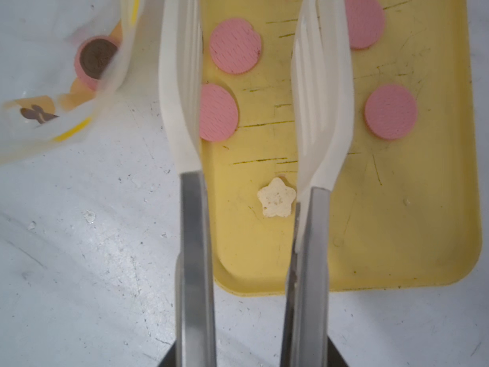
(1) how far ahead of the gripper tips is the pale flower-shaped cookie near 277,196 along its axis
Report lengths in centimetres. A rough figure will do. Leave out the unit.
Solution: 13
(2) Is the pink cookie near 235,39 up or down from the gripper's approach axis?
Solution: up
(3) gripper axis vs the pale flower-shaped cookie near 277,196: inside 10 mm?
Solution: No.
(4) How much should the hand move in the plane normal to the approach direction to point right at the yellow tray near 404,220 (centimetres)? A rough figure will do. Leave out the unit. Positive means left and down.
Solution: [-12, 3]
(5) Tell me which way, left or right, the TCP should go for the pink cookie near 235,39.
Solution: left
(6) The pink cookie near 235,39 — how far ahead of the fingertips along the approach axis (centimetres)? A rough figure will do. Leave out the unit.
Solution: 18
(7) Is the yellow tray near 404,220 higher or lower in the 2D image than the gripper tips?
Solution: Higher.
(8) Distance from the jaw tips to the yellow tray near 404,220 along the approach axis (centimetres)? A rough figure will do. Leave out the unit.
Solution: 13
